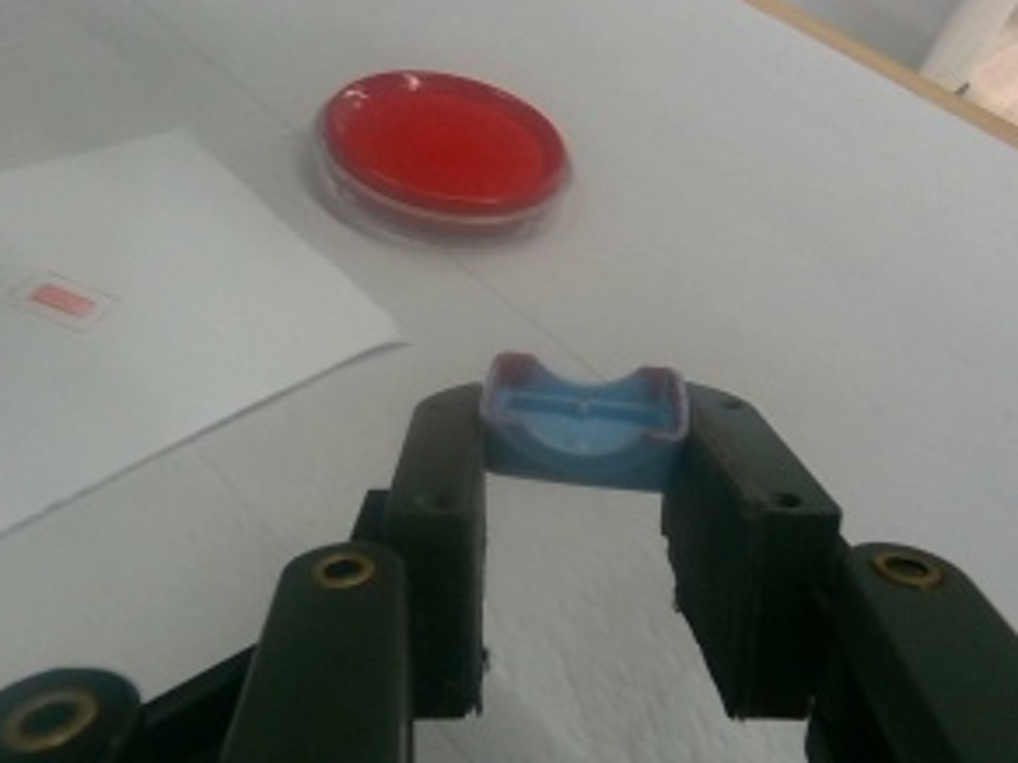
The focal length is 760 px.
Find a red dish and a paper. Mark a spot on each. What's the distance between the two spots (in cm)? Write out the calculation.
Red dish: pixel (442, 152), depth ≈ 23.1 cm
Paper: pixel (33, 316), depth ≈ 17.4 cm
Difference in the image plane ≈ 10.5 cm
Depth difference = 23.1 - 17.4 = 5.7 cm
Total distance = sqrt(difference in the image plane^2 + depth difference^2) = sqrt(10.5^2 + 5.7^2) = 11.9 cm
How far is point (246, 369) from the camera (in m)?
0.176
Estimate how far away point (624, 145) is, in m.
0.283
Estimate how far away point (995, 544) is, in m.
0.189
